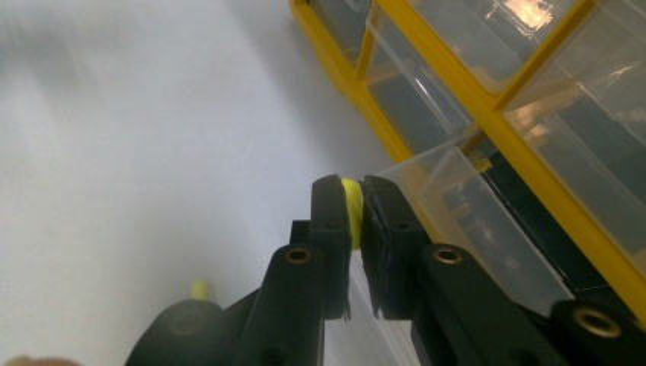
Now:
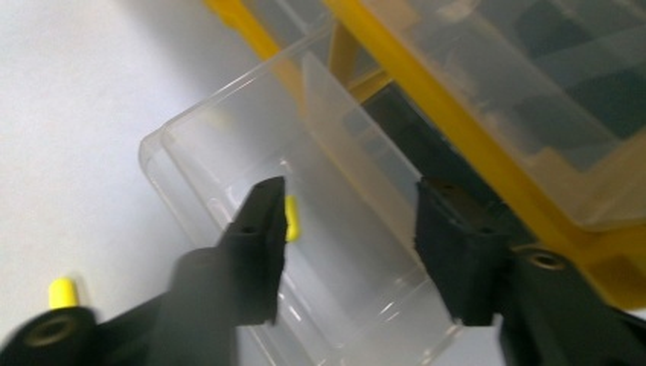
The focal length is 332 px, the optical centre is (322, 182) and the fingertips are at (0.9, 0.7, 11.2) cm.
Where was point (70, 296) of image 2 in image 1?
[203, 293]
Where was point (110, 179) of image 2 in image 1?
[245, 207]
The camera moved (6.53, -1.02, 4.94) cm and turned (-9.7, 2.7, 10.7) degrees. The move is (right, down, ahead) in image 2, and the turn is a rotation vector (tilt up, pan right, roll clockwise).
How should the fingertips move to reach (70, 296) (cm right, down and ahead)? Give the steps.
Match in image 1: (203, 293)
Lens distortion: small
Without the rotation = (203, 293) rotated by (9.7, -2.7, -10.7) degrees = (208, 256)
Disparity in x = 208 - 70 = 138 px
Pixels from centre = 208 - 322 = -114 px
Depth = (focal length * move right - pixels from centre * move ahead) / disparity = (332 * 6.53 - (-114) * 4.94) / 138 = (2167.96 - (-563.16)) / 138 = 2731.12 / 138 = 19.8 cm
Right of the camera ≈ -15.2 cm
Down from the camera ≈ 6.9 cm
Offset = (right, down, depth) - fingertips = (-15.2, 6.9, 19.8) - (0.9, 0.7, 11.2) = (-16.1, 6.2, 8.6) cm
Is that point where the fingertips would close? no
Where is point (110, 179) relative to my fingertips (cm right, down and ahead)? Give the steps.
Match in image 1: (245, 207)
Lens distortion: small
Without the rotation = (245, 207) rotated by (9.7, -2.7, -10.7) degrees = (229, 166)
Disparity in x = 229 - 110 = 119 px
Pixels from centre = 229 - 322 = -93 px
Depth = (focal length * move right - pixels from centre * move ahead) / disparity = (332 * 6.53 - (-93) * 4.94) / 119 = (2167.96 - (-459.42)) / 119 = 2627.38 / 119 = 22.1 cm
Right of the camera = (x - centre x) * depth / focal length = (110 - 322) * 22.1 / 332 = -14.1 cm
Down from the camera = (y - centre y) * depth / focal length = (179 - 182) * 22.1 / 332 = -0.2 cm
Offset = (right, down, depth) - fingertips = (-14.1, -0.2, 22.1) - (0.9, 0.7, 11.2) = (-15.0, -0.9, 10.9) cm
Is that point where the fingertips would close? no
